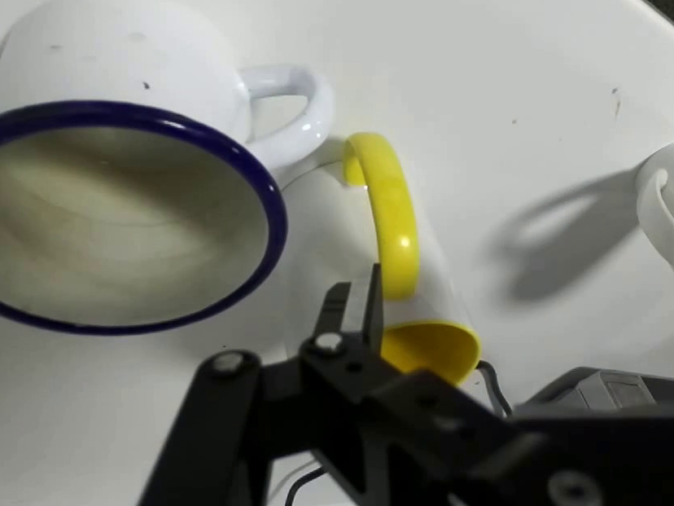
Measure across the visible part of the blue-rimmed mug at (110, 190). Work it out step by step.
True size ≈ 10.9 cm
Endpoints: (47, 328), (192, 17)
Size in the image = sqrt((192 - 47)^2 + (328 - 17)^2) = 343 px
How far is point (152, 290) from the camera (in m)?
0.192
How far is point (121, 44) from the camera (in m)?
0.158
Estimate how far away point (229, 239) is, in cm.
19.9
